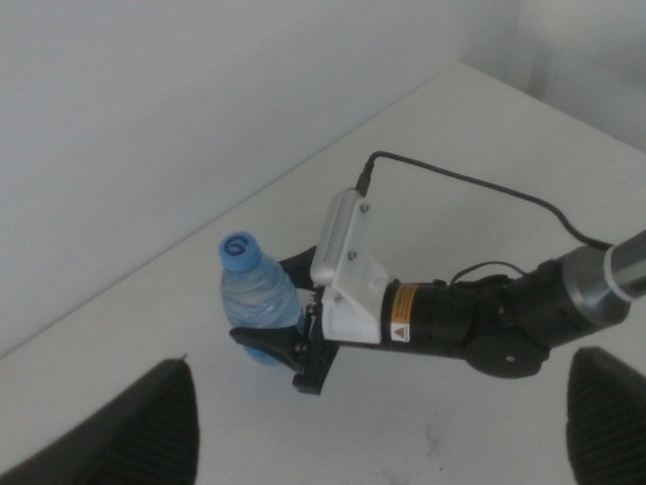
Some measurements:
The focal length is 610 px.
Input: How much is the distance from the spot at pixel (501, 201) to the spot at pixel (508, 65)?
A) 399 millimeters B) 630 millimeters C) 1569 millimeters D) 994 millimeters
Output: A
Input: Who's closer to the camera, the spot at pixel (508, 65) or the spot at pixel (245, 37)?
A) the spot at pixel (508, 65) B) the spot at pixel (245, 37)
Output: B
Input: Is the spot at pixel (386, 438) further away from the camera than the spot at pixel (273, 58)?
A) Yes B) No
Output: B
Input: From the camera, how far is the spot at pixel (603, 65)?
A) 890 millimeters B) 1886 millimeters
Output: A
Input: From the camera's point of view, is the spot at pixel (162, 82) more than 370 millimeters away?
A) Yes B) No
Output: A
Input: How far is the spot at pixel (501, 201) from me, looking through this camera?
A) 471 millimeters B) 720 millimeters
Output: B
